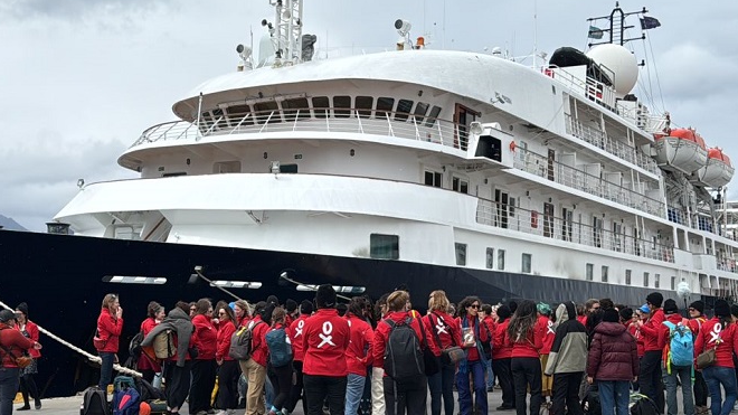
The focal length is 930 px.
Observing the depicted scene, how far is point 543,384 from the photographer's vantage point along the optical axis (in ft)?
41.0

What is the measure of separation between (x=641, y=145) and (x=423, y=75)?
1849 centimetres

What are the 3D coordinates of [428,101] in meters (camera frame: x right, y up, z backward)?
(1.38, 2.47, -22.02)

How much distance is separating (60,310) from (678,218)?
3031cm

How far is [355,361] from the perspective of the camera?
28.9ft

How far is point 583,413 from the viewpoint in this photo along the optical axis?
11569 millimetres

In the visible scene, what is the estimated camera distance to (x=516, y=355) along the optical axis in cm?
1190

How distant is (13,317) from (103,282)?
3.62m

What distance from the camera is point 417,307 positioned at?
1940cm

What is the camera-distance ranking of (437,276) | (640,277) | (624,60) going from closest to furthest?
1. (437,276)
2. (640,277)
3. (624,60)

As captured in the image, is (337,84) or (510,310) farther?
(337,84)

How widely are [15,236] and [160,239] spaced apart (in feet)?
18.9

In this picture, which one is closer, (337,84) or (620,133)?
(337,84)

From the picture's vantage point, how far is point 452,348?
9648 mm

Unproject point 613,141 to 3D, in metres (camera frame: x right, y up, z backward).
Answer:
(8.59, 2.30, -33.66)

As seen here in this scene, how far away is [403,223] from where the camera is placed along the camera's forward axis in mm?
19418

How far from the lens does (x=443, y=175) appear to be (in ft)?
73.3

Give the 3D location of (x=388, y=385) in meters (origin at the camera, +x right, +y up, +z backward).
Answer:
(0.18, -1.66, -8.62)

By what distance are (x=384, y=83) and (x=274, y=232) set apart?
4782mm

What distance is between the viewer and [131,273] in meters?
14.9

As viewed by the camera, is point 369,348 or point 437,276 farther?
point 437,276

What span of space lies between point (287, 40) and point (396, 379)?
17679mm

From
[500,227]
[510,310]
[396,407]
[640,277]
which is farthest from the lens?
[640,277]
